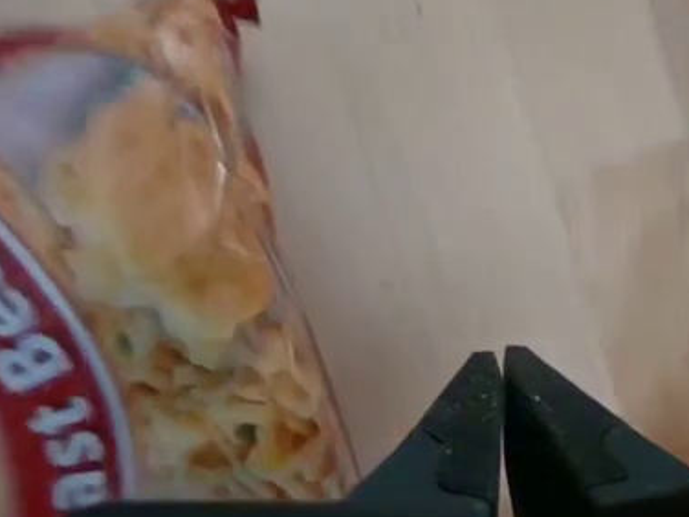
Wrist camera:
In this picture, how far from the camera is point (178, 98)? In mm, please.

about 101 millimetres

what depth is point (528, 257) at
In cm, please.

about 14.9 centimetres

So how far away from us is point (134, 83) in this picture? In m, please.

about 0.100 metres

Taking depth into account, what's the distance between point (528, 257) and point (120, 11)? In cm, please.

about 11.1 centimetres

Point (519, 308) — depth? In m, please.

about 0.148 metres

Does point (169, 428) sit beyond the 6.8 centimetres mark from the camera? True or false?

true

